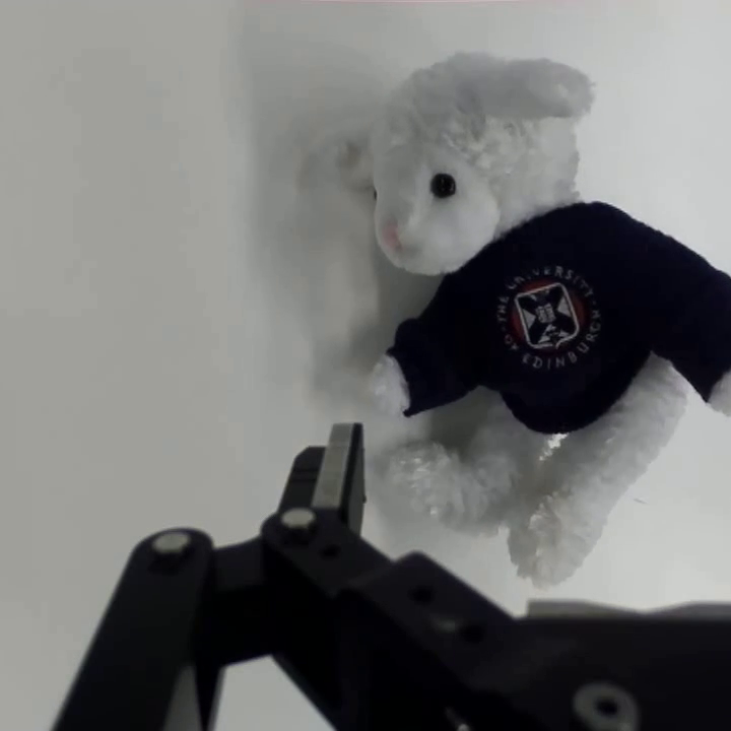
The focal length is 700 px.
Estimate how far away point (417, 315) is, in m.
0.44
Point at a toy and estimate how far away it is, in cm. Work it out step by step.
Position in the image: (582, 316)
Endpoints: (374, 120), (633, 483)
Size in the image = √((633 − 374)² + (483 − 120)²) = 446 px
Real size ≈ 23.9 cm
Distance from the camera = focal length × real size ÷ size in the image = 700 × 23.9 ÷ 446 = 37.5 cm
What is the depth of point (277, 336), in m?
0.42
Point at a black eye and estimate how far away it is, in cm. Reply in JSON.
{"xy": [443, 184], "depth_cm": 33.4}
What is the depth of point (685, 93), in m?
0.45
